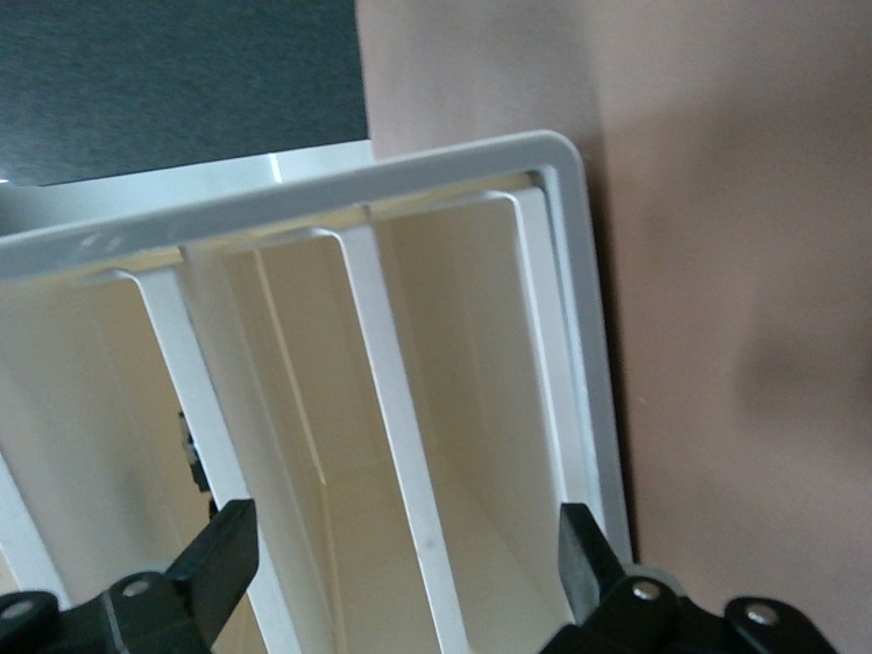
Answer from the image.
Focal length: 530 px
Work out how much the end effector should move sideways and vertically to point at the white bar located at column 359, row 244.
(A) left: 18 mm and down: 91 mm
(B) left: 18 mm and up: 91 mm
(B) left: 18 mm and up: 91 mm
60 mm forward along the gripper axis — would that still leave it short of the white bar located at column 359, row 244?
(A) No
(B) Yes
(A) No
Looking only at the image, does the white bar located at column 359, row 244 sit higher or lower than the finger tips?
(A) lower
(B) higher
(B) higher
